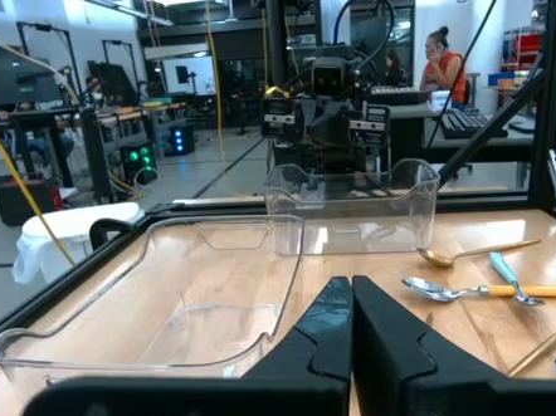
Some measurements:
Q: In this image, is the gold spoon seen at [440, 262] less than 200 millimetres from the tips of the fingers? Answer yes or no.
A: No.
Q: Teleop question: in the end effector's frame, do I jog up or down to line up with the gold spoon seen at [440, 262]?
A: Down.
